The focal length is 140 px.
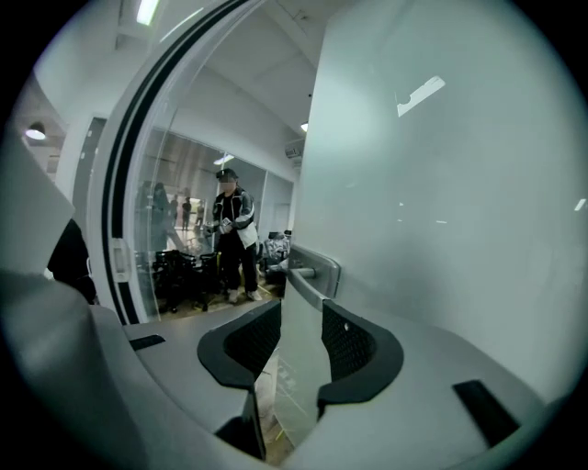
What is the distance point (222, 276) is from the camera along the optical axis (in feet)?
6.991

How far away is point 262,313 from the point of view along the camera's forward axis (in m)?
0.080

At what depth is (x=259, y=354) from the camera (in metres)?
0.072

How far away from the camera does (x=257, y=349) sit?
71 millimetres

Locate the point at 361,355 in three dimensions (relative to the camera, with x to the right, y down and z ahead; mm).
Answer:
(36, 68, 57)

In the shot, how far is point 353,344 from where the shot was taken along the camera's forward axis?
6.6cm

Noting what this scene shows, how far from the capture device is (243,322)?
2.67 inches

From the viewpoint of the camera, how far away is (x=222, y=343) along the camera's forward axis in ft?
0.160

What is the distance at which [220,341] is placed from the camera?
49mm

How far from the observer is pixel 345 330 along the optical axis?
7.3 cm

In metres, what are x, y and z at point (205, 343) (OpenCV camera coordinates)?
(-0.041, 0.051, 0.046)
